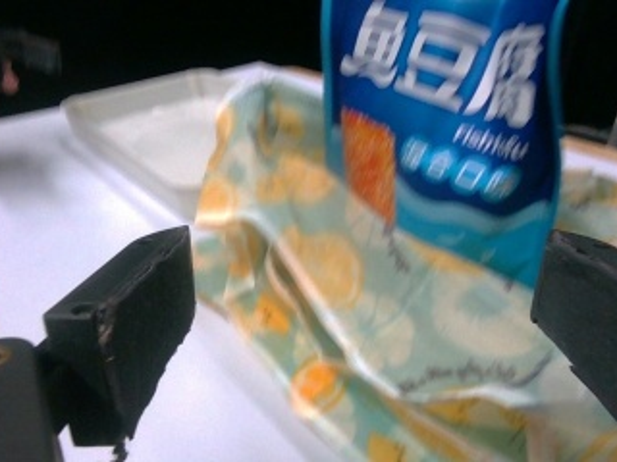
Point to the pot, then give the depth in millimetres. No pot in this image
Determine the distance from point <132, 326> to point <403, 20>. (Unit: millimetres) 197
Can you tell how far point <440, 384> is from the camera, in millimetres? 166
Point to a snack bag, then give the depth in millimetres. <444, 126>, 193mm
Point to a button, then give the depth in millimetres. No button in this image
